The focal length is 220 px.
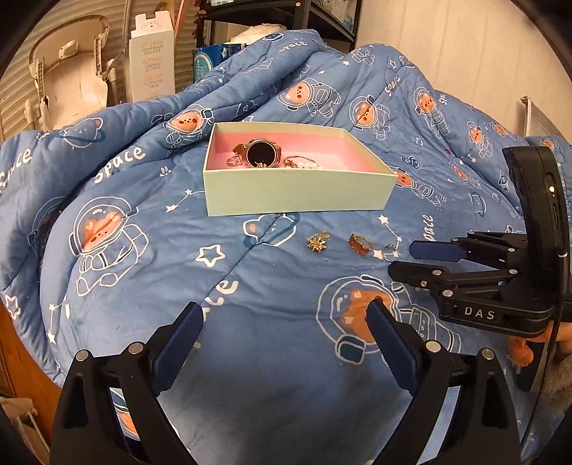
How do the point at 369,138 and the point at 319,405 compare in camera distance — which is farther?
the point at 369,138

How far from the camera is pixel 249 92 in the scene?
0.30 meters

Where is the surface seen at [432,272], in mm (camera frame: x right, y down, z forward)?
(106, 23, 131)

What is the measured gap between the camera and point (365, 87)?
1.116 ft

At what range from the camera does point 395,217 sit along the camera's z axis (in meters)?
0.24

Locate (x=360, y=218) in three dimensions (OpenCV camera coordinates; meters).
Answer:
(0.081, -0.025, 0.228)

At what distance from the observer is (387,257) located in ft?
0.63

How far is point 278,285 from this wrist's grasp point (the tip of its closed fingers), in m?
0.03

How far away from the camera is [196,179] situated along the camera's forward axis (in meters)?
0.23

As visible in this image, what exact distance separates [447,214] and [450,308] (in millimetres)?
231

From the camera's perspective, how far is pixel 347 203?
225 millimetres

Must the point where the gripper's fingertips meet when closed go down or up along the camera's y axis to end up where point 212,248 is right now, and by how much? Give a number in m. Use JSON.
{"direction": "up", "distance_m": 0.029}

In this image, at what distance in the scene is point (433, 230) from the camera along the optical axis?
23.2 centimetres

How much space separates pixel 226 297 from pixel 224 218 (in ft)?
0.27

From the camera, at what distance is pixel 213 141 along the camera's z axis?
23.7 centimetres

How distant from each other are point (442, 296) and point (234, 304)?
0.438ft

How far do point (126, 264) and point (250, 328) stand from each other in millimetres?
108

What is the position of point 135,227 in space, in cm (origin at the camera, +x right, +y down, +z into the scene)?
(-13.4, -1.2, 16.3)

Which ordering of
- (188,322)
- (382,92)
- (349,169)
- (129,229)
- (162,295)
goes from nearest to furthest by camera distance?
(188,322) < (162,295) < (129,229) < (349,169) < (382,92)

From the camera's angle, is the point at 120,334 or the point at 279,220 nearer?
the point at 120,334

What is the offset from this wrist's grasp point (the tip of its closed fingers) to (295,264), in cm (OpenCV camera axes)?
(0.8, -1.6, 4.2)

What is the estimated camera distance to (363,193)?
21.9cm

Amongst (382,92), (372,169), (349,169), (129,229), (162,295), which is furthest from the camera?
(382,92)

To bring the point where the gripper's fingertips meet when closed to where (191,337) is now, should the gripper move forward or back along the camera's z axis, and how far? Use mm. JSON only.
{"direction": "back", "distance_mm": 36}

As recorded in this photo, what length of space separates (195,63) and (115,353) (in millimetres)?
696

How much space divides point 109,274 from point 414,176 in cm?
44.5

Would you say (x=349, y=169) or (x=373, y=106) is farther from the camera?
(x=373, y=106)
